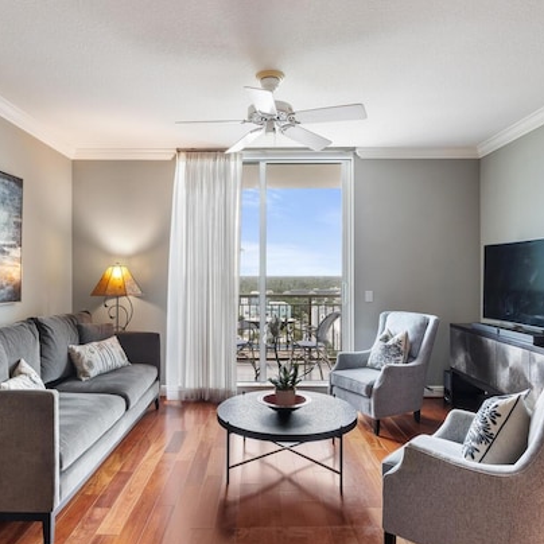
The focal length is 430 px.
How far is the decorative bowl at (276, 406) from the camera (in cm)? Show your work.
Opposite edges: (258, 398), (310, 401)
True span ≈ 34.1 cm
Apparent span = √((310 - 258)² + (401 - 398)²) = 52 px
Depth = focal length · true span / apparent span = 430 · 34.1 / 52 = 282.0 cm
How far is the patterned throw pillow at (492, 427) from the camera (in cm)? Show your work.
Opposite edges: (497, 396), (497, 465)
True span ≈ 28.6 cm
Apparent span = 465 - 396 = 69 px
Depth = focal length · true span / apparent span = 430 · 28.6 / 69 = 178.2 cm
